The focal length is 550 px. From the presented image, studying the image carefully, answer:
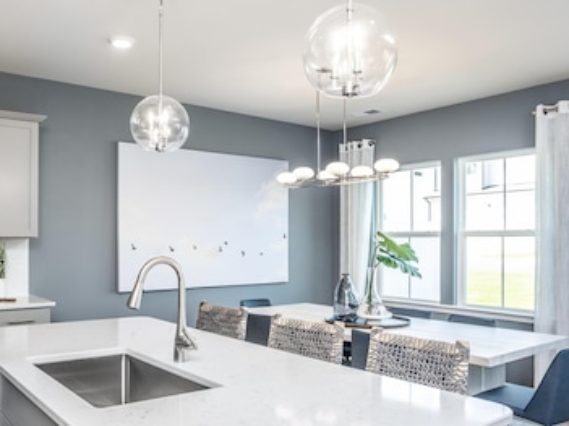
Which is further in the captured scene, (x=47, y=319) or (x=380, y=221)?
(x=380, y=221)

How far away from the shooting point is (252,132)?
6.12 m

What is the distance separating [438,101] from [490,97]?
0.47 meters

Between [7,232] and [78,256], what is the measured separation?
0.76 meters

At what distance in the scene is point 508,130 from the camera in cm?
533

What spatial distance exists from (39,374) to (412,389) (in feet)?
4.14

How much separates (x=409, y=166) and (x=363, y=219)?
78 cm

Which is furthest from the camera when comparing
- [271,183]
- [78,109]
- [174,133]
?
[271,183]

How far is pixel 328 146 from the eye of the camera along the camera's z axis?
6935mm

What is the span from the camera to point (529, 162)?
5296 mm

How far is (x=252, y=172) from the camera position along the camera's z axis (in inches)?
236

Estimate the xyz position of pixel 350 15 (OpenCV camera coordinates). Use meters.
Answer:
(0.21, -0.64, 1.86)

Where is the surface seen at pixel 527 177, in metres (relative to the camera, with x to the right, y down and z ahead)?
(2.23, -0.31, 5.30)

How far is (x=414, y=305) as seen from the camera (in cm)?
601

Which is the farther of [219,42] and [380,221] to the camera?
[380,221]

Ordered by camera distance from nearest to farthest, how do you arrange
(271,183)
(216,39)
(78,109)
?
1. (216,39)
2. (78,109)
3. (271,183)

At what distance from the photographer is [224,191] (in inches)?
226

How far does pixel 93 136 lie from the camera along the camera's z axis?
4892 mm

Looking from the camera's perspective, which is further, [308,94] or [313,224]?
[313,224]

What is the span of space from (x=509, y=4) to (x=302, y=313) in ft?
8.47

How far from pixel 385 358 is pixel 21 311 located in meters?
2.84

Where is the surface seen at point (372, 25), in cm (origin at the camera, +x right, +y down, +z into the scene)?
(28, -61, 187)

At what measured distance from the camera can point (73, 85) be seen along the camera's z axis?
15.8ft
